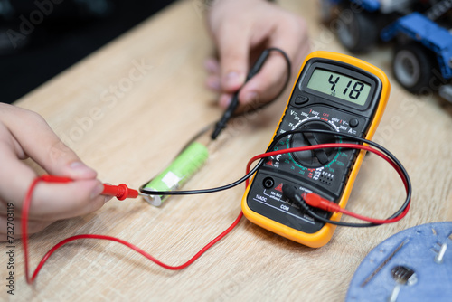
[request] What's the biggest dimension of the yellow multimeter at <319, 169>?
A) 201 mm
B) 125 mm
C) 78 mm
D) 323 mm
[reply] B
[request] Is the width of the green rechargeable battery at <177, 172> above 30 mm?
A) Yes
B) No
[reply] B
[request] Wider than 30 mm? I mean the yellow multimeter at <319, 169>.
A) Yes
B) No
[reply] A
